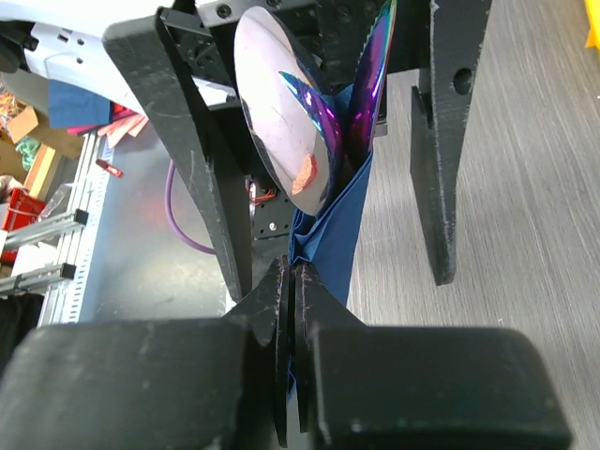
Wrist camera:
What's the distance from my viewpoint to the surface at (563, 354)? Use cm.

Around 33.2 centimeters

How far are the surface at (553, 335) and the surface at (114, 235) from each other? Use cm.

Around 70.2 centimeters

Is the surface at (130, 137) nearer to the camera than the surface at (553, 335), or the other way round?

The surface at (553, 335)

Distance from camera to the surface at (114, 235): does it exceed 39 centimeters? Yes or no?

Yes

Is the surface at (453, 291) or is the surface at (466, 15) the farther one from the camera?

The surface at (453, 291)

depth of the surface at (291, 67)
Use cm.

Around 10.9 centimeters

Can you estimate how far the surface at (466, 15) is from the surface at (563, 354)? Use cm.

Around 33.7 centimeters

